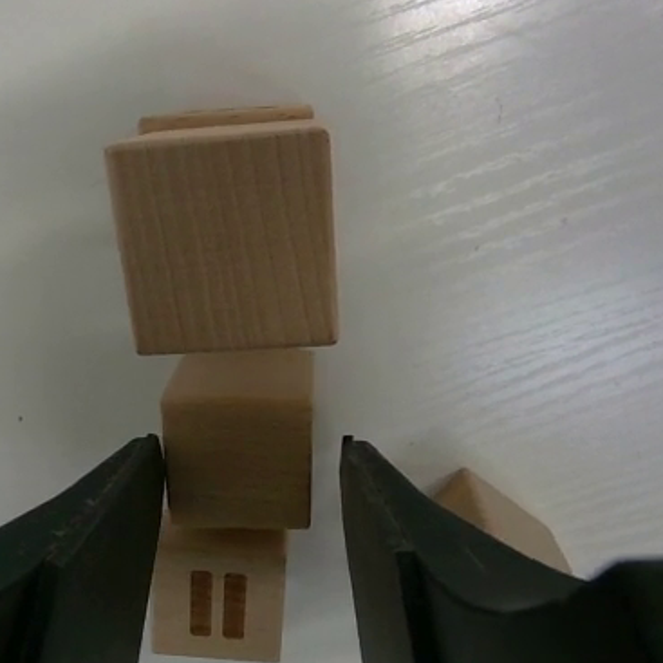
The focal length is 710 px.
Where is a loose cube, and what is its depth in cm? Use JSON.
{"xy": [490, 513], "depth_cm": 15.7}
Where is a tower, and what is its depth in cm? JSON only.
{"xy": [223, 248], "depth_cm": 9.6}
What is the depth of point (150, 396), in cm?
16.9
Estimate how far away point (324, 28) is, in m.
0.138
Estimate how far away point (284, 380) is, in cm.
14.4
